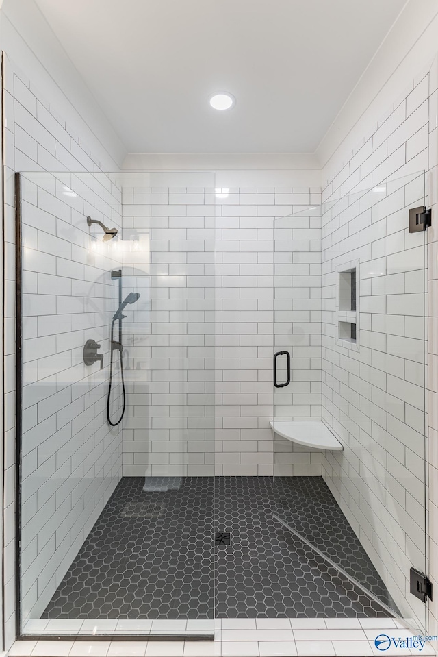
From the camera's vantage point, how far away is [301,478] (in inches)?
79.3

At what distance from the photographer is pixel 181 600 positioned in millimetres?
1359

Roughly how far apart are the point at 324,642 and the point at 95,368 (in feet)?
4.83

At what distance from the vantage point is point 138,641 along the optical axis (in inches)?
51.3

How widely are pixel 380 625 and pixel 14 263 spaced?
7.08 feet

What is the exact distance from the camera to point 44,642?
130 centimetres

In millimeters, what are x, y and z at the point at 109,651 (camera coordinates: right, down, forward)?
(-430, 1263, 1260)

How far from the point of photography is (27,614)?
135 cm

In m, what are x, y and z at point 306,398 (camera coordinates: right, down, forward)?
(0.57, 0.45, 2.09)

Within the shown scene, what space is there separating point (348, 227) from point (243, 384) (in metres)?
1.50

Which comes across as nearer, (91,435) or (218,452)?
(91,435)

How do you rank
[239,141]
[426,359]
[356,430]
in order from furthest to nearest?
[239,141] > [356,430] > [426,359]

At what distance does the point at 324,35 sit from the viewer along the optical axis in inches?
58.3

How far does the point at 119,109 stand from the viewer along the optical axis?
2016mm

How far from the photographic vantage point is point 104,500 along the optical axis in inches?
56.9

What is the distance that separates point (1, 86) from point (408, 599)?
2.64 meters

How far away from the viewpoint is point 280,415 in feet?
6.95

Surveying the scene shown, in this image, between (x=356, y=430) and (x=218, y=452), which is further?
(x=218, y=452)

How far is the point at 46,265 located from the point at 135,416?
77 centimetres

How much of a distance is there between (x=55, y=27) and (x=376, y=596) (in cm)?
298

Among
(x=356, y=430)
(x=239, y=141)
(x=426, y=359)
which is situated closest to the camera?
(x=426, y=359)

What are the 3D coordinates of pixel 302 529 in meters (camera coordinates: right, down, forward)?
(0.50, 1.20, 1.93)

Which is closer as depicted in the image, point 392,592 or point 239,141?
point 392,592
